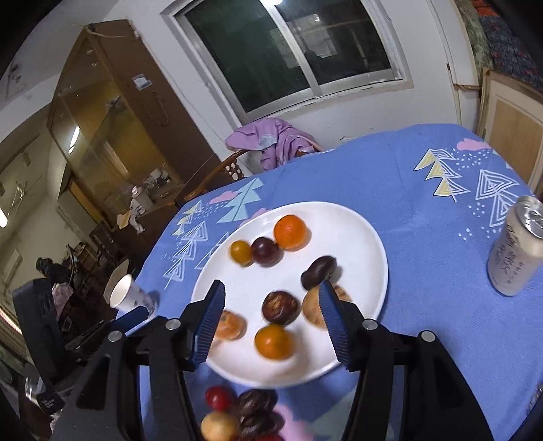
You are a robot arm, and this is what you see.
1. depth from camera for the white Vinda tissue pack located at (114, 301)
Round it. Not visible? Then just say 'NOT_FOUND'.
NOT_FOUND
2. Where in the image do you see a plate, and how far from the camera (in inches)? Not visible? Then just say 'NOT_FOUND'.
(356, 244), 9 inches
3. Report the depth value at the surface at (419, 366). Round it.
About 2 inches.
